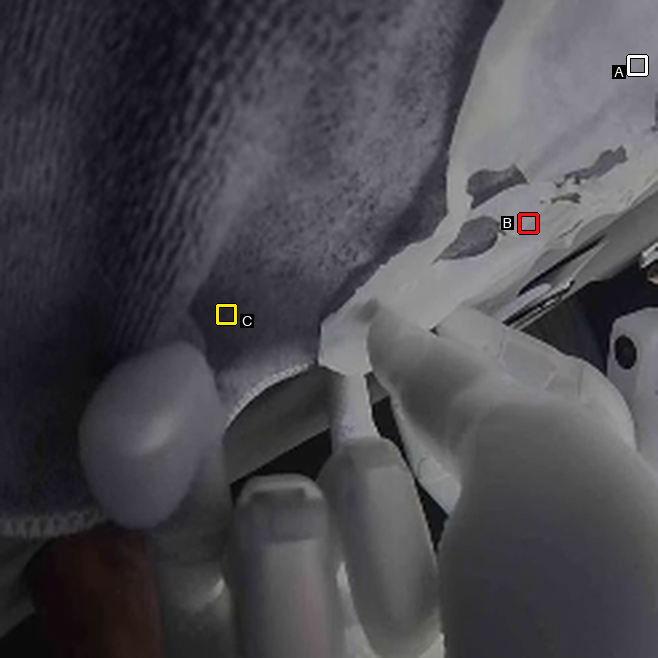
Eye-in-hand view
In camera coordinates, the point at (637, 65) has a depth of seven centimetres.
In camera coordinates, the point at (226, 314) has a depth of nine centimetres.
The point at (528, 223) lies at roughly fifteen centimetres from the camera.
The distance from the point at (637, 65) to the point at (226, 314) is twelve centimetres.
